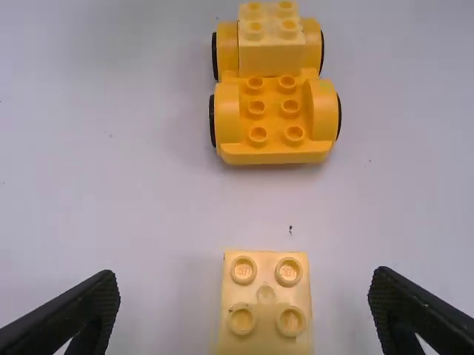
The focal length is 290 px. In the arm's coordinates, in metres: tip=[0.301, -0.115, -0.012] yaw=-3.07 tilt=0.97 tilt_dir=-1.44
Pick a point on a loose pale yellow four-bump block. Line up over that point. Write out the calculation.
Loose pale yellow four-bump block: at (266, 314)
Going straight down, the gripper lands at: (246, 289)
Gap right in the image ≈ 0.006 m
Gap up in the image ≈ -0.008 m
Image right, in the arm's axes = (cos(yaw), sin(yaw)) = (cos(-3.07), sin(-3.07)) = (-0.997, -0.072)
Image up, in the arm's axes = (-sin(yaw), cos(yaw)) = (0.072, -0.997)
Move = gap right * image right + gap up * image up = 0.006 * (-0.997, -0.072) + (-0.008) * (0.072, -0.997) = (-0.007, 0.008) m
Goal = tip + move = (0.301, -0.115) + (-0.007, 0.008) = (0.294, -0.107) m
Distance to move = sqrt((-0.007)^2 + 0.008^2) = 0.011 m
Already lined up (within 0.02 m)? 0.011 < 0.02, so yes
